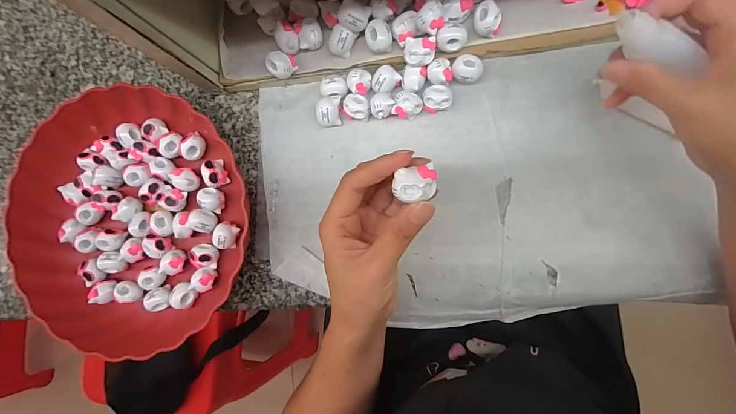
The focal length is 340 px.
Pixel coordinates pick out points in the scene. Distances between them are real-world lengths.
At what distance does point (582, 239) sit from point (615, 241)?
0.03 m

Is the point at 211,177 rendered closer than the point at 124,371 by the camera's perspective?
Yes

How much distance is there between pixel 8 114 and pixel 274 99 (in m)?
0.34

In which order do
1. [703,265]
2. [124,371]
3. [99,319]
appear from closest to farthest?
[703,265] → [99,319] → [124,371]

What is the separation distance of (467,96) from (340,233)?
180mm

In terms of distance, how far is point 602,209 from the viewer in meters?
0.28

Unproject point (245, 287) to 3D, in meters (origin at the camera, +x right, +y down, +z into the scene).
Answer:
(-0.121, 0.080, 0.334)

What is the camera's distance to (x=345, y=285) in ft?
0.70

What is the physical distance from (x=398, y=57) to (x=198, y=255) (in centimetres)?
25.7

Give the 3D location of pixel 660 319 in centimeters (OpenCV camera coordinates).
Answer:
(48.6, 18.7, 56.8)

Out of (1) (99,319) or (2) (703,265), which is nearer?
(2) (703,265)

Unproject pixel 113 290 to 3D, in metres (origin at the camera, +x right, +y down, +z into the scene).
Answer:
(-0.251, 0.082, 0.331)

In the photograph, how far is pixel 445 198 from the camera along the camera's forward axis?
0.994 feet

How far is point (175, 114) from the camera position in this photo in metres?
0.33

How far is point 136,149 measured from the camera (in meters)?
0.33

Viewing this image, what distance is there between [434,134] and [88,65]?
1.270 feet

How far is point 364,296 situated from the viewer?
0.21 meters

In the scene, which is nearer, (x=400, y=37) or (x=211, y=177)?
(x=400, y=37)

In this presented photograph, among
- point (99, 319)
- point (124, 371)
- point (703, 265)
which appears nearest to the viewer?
point (703, 265)

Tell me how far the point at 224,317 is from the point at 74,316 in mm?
342

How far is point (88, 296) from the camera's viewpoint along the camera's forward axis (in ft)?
1.09

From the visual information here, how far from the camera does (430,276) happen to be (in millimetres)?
304

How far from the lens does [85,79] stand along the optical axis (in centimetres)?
37.5
